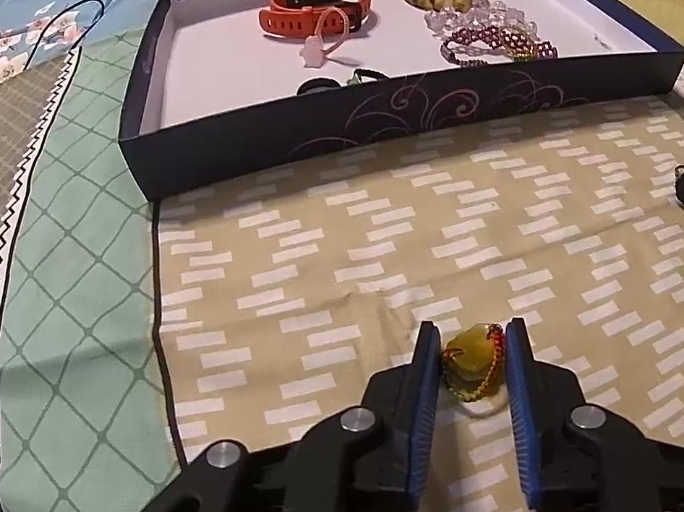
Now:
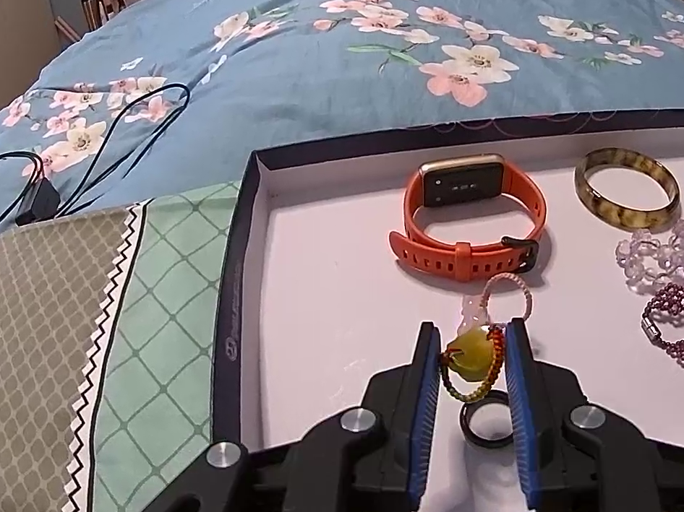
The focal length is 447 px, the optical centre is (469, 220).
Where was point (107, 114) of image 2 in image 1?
[26, 48]
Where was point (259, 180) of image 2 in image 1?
[169, 6]
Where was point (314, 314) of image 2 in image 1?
[204, 67]
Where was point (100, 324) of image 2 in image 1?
[44, 117]
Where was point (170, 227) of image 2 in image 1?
[100, 53]
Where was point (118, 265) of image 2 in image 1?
[59, 84]
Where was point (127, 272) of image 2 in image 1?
[67, 85]
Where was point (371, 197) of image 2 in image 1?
[249, 10]
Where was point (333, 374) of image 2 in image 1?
[213, 90]
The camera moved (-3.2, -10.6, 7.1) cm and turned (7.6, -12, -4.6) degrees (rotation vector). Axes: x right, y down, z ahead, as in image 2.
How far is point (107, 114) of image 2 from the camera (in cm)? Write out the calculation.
Match in image 1: (26, 48)
Lens distortion: too large to triangulate
Estimated depth ≈ 51.7 cm
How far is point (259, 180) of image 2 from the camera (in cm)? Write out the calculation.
Match in image 1: (169, 6)
Lens distortion: too large to triangulate
Estimated depth ≈ 20.9 cm
